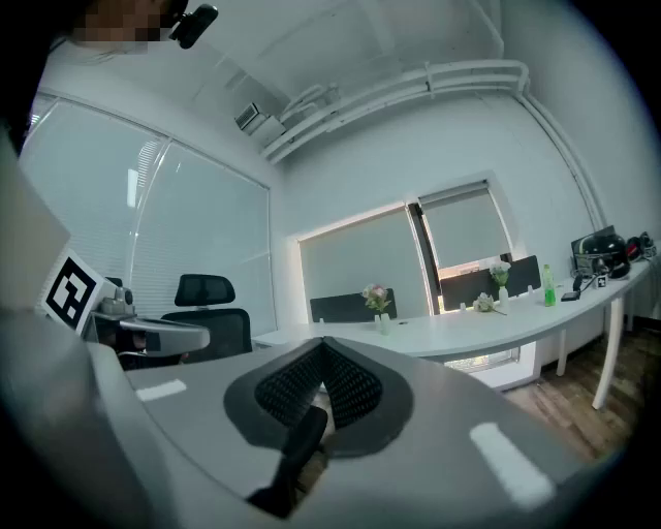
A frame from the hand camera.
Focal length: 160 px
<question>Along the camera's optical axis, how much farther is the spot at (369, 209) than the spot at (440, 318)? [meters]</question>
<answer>0.53 m</answer>
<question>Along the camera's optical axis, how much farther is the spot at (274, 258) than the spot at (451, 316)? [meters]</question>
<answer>0.73 m</answer>
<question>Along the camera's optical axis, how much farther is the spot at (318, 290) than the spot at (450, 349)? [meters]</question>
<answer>1.20 m</answer>
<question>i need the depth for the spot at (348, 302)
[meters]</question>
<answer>1.30 m</answer>
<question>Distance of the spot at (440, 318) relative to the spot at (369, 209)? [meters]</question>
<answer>1.07 m</answer>
